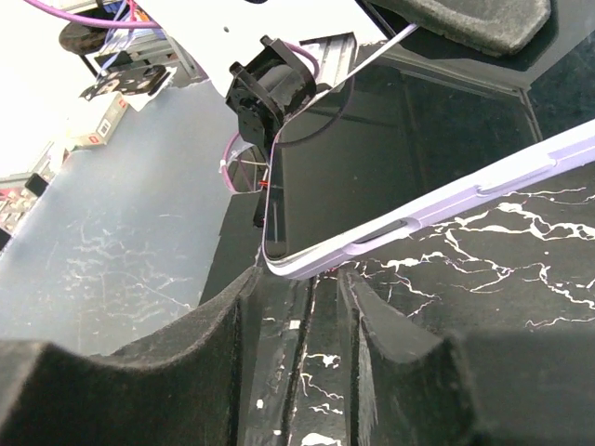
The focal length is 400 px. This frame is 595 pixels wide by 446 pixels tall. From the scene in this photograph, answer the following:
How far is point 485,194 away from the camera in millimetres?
98

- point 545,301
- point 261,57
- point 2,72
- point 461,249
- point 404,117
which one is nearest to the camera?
point 404,117

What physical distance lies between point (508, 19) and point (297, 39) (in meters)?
0.651

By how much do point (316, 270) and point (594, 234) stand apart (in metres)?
0.320

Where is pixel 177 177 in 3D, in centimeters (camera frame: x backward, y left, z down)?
(-58.4, 17.1, -6.4)

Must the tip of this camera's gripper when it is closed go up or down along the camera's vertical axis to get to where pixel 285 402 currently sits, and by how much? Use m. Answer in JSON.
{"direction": "down", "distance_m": 0.132}

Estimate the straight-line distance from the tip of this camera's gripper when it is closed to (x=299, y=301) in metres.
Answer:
0.249

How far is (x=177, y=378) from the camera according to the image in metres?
0.062

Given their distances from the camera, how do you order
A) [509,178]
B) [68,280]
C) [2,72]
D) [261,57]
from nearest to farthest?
[509,178] → [261,57] → [68,280] → [2,72]

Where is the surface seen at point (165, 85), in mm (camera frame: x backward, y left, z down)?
(-775, 247, -259)

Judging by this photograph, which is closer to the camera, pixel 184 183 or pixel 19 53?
pixel 184 183

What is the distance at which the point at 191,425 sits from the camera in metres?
0.068

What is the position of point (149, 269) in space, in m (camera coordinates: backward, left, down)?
(-0.488, 0.176, 0.056)

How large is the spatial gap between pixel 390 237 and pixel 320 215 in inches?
1.14

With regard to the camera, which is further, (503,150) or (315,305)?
(315,305)

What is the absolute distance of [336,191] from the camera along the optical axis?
0.441 feet

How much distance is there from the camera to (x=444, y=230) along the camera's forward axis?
38.5 cm

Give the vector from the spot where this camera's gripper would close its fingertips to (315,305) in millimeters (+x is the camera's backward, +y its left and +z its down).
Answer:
(-234, -17, 59)

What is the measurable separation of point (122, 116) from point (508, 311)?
71.4cm

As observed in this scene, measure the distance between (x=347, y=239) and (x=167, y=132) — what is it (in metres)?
0.612

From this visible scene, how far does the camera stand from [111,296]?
1.582 feet

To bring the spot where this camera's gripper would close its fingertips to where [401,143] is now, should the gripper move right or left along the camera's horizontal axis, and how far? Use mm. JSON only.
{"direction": "right", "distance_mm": 31}

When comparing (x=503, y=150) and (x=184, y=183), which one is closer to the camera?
(x=503, y=150)

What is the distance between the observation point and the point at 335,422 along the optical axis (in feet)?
1.027

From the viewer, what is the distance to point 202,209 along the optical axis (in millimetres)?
523

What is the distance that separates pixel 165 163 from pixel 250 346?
0.542 m

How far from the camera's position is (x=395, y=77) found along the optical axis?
0.441 ft
